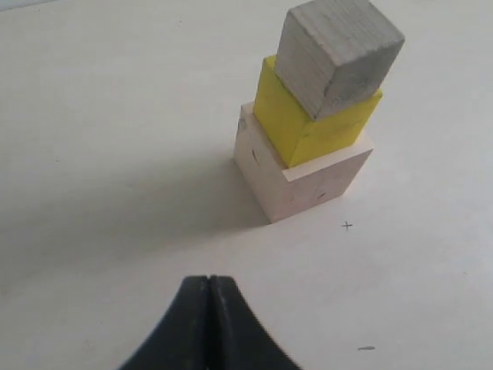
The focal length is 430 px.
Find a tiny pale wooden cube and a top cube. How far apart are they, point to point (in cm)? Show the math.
Tiny pale wooden cube: pixel (285, 190), depth ≈ 33.9 cm
Top cube: pixel (340, 46), depth ≈ 24.4 cm
Difference in the image plane ≈ 8.1 cm
Depth difference = 33.9 - 24.4 = 9.5 cm
Straight-line distance = √(difference in the image plane² + depth difference²) = √(8.1² + 9.5²) = 12.5 cm
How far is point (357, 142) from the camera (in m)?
0.34
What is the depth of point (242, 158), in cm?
40.4
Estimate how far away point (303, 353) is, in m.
0.34
